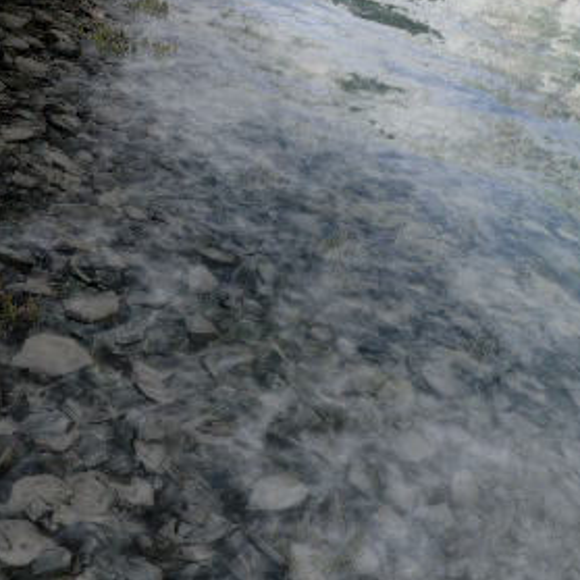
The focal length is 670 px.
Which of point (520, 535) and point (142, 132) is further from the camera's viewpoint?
point (142, 132)

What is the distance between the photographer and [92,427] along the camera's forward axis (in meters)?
2.86

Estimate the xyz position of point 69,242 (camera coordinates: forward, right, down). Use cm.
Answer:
(385, -114, -25)

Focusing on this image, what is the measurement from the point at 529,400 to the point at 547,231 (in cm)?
299

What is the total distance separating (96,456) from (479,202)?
499 cm

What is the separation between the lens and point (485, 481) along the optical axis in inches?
130

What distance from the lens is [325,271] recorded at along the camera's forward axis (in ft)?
14.8

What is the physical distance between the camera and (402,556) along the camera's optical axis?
2.77 metres

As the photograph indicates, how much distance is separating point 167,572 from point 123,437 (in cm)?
63

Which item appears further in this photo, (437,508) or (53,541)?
(437,508)

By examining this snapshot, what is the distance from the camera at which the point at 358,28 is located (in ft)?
39.2

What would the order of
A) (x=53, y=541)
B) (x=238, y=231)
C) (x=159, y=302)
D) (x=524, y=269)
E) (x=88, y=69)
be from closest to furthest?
(x=53, y=541)
(x=159, y=302)
(x=238, y=231)
(x=524, y=269)
(x=88, y=69)

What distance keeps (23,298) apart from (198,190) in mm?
1749

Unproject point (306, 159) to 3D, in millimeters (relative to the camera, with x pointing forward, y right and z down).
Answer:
(5939, 184, -1144)

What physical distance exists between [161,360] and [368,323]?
1.40m

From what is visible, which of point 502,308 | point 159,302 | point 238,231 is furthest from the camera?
point 502,308

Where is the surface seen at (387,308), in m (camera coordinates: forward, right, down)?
(4.36, 0.67, 0.13)

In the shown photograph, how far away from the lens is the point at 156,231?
4144 millimetres

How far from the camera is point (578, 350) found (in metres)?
4.78

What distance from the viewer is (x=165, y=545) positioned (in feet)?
8.18

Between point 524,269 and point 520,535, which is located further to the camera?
point 524,269

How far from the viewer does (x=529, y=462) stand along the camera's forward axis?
3452mm

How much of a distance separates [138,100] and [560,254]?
4.02 meters
